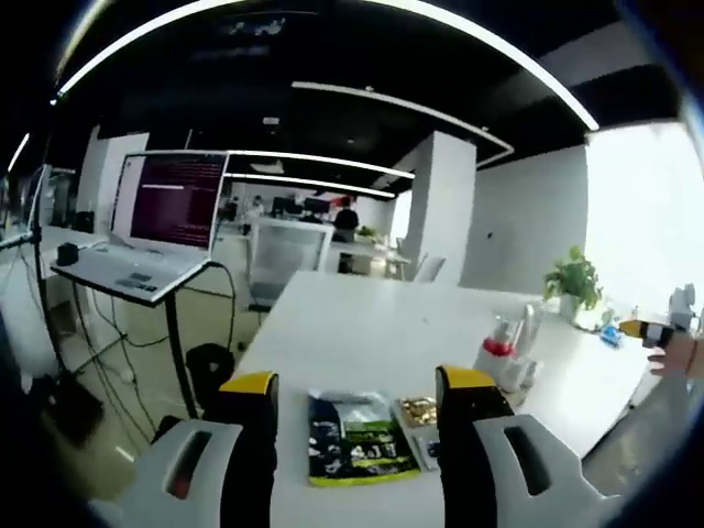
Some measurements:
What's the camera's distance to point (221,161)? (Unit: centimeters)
About 42.3 centimeters
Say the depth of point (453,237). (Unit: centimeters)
About 303.2 centimeters
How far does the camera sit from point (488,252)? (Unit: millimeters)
About 3302 millimeters
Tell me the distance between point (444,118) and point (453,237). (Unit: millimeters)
About 1676 millimeters
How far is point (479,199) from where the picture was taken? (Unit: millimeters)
About 3670 millimeters
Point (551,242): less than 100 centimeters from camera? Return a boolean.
False
